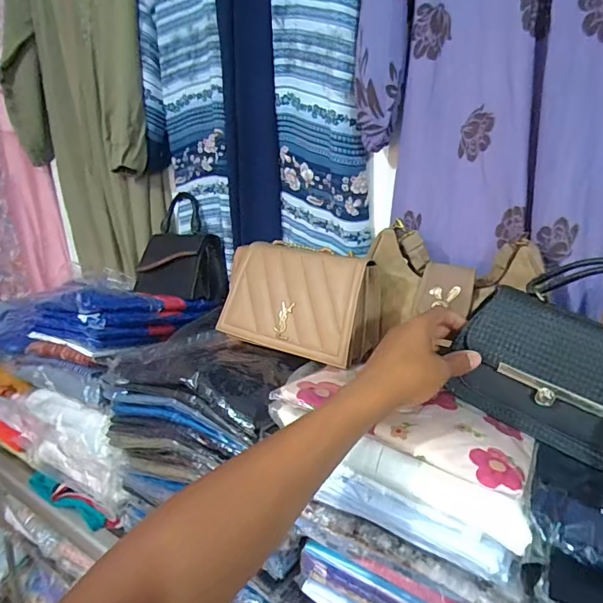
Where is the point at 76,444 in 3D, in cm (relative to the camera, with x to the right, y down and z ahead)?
(-36.4, 23.2, 71.1)

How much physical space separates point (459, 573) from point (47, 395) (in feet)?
2.326

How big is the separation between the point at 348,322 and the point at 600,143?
349 mm

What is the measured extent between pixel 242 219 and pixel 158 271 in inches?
10.42

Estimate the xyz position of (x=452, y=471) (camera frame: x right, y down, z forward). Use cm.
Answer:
(12.5, 14.1, 36.5)

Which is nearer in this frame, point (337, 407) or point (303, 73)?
point (337, 407)

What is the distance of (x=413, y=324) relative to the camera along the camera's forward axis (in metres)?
0.416

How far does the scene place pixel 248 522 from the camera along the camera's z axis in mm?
304

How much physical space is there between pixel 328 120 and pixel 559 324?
444 millimetres

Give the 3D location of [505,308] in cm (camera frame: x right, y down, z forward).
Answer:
(20.2, 0.7, 43.6)

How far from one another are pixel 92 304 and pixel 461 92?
24.77 inches

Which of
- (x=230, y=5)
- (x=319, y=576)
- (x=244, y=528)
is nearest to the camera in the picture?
(x=244, y=528)

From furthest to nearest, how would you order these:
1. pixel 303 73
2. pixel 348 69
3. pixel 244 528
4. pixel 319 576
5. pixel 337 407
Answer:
pixel 303 73 → pixel 348 69 → pixel 319 576 → pixel 337 407 → pixel 244 528

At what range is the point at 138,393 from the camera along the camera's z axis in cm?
60.1

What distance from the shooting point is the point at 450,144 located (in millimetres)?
600

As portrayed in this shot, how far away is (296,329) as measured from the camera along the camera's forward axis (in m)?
0.571

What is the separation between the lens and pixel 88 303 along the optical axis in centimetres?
70.0

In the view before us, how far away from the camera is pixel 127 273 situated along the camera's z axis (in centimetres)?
115.0

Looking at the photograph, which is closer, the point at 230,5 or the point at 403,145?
the point at 403,145

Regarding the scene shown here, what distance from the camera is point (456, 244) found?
633 millimetres

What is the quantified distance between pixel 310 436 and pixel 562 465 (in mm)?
250

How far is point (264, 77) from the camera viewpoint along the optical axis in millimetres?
753

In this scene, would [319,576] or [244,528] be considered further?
[319,576]
